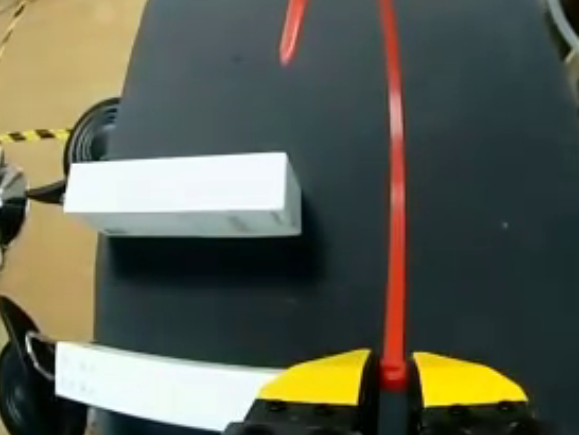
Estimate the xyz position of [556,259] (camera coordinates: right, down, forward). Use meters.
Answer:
(0.326, 0.061, 0.486)

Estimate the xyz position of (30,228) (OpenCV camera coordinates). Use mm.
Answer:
(-1043, 74, 1581)

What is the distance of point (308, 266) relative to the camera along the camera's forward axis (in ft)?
1.779

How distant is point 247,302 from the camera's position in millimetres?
543

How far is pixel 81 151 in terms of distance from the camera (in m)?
1.129

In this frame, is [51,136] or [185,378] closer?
[185,378]

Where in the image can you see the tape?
(393, 170)

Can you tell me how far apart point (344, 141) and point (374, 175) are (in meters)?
0.062

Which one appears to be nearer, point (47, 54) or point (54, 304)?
point (54, 304)

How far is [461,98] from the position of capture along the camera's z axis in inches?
22.51

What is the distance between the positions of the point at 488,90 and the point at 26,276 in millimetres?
1681

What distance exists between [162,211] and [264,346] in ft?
0.639

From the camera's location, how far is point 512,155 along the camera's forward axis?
53.6 centimetres

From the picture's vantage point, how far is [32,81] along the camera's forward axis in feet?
5.929

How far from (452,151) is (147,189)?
381 mm

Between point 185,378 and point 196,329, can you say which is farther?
point 196,329

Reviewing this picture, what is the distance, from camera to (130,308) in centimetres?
56.6

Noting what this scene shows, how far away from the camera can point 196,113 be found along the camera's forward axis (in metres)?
0.636
